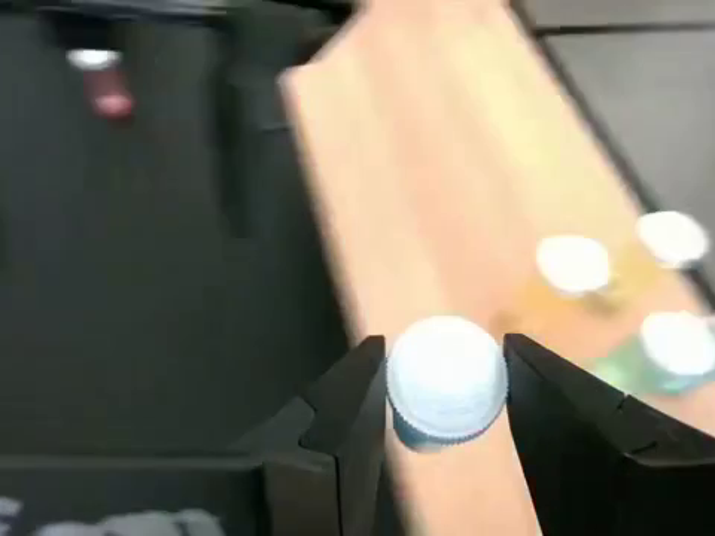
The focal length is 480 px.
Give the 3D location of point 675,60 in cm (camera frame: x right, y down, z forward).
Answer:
(150.0, -98.2, 215.2)

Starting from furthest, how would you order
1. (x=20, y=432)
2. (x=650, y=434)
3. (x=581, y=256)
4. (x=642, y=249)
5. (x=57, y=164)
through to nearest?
(x=57, y=164) → (x=20, y=432) → (x=642, y=249) → (x=581, y=256) → (x=650, y=434)

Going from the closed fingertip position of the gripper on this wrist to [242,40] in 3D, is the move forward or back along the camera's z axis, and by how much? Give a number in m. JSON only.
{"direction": "forward", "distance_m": 0.056}

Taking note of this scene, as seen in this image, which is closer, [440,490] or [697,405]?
[440,490]

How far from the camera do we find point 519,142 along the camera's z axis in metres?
0.312

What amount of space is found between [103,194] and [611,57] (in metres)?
2.334

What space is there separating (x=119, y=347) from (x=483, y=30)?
36.5cm

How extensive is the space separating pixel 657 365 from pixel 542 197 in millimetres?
139

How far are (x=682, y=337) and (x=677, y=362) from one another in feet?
0.040

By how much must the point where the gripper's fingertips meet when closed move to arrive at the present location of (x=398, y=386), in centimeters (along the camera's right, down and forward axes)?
(-1.1, 0.5, -0.9)

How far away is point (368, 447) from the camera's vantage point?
0.258ft

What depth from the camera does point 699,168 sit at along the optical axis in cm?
180.5

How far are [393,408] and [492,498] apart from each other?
0.133 metres

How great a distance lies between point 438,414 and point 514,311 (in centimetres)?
16.5

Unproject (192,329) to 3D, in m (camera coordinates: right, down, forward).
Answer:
(-0.125, 0.047, 0.379)

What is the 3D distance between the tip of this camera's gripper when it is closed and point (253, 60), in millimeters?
122

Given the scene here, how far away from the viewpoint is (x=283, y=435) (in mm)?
63

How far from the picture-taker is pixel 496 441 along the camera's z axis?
0.699ft

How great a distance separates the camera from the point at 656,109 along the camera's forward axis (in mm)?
1955

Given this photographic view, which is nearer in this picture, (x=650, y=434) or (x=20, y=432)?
(x=650, y=434)

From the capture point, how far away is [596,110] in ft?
6.244

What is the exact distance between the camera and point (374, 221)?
0.269m

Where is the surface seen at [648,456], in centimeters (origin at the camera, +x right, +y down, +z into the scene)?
(3.4, 2.2, 5.4)

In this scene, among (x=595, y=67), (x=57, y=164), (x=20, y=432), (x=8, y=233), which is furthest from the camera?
(x=595, y=67)

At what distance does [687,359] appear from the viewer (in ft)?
0.570

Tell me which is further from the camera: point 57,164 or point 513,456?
point 57,164

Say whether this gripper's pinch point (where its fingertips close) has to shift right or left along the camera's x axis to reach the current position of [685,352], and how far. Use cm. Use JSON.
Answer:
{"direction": "right", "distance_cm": 10.8}
